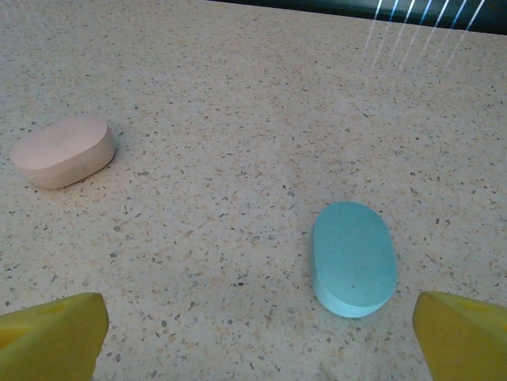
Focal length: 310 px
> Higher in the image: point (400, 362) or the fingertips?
In the image, the fingertips appear higher than point (400, 362).
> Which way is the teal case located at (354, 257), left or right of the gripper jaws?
Easy: right.
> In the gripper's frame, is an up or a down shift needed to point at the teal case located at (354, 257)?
The gripper should go down.
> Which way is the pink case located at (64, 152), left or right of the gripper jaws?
Easy: left.
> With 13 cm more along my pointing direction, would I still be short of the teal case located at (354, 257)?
No
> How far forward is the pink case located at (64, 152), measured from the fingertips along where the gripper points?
11.3 cm forward.
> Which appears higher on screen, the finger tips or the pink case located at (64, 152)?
The pink case located at (64, 152) is higher in the picture.
